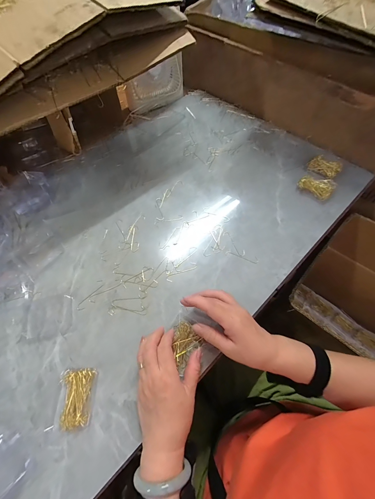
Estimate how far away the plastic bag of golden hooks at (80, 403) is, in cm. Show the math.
Edge pixels: (79, 369), (74, 430)
Real size ≈ 8.8 cm
Size in the image = √((79 − 74)² + (430 − 369)²) = 61 px
Focal length ≈ 230 px
Depth = focal length × real size / size in the image = 230 × 8.8 / 61 = 33.2 cm
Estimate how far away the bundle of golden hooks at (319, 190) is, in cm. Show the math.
Edge pixels: (302, 177), (332, 193)
Real size ≈ 7.9 cm
Size in the image = √((332 − 302)² + (193 − 177)²) = 34 px
Depth = focal length × real size / size in the image = 230 × 7.9 / 34 = 53.4 cm
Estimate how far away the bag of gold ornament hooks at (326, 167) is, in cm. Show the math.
Edge pixels: (309, 161), (340, 172)
Real size ≈ 7.8 cm
Size in the image = √((340 − 309)² + (172 − 161)²) = 33 px
Depth = focal length × real size / size in the image = 230 × 7.8 / 33 = 54.4 cm
